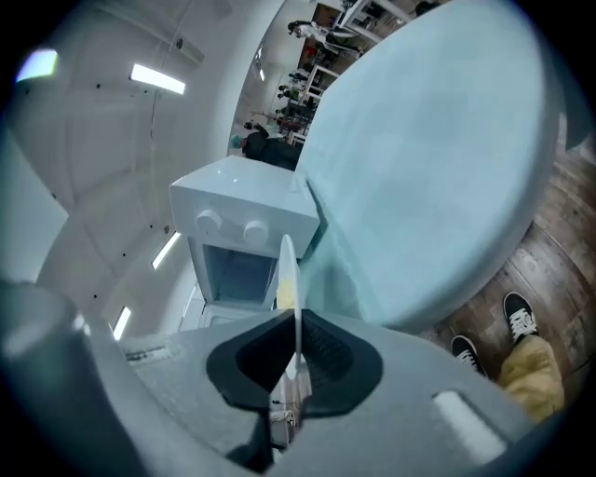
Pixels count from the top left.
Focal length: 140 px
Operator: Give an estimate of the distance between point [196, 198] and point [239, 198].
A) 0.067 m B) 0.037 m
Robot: A
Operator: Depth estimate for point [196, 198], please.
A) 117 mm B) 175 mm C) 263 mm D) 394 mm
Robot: B
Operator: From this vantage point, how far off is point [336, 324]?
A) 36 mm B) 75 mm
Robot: B
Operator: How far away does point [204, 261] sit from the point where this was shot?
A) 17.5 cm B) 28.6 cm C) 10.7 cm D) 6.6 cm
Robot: B
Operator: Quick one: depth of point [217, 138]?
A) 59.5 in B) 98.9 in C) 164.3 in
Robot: B
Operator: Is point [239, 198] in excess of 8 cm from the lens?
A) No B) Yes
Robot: B
